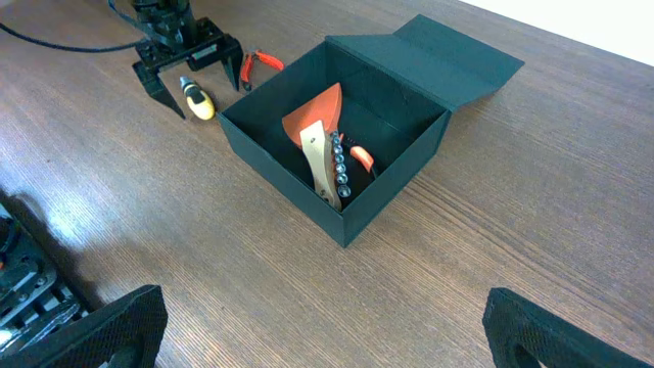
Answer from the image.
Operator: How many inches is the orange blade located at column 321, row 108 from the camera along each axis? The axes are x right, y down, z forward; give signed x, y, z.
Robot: (-0.1, -3.8, 17.1)
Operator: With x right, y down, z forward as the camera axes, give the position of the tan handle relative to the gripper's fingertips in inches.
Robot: (-0.3, -3.2, 12.3)
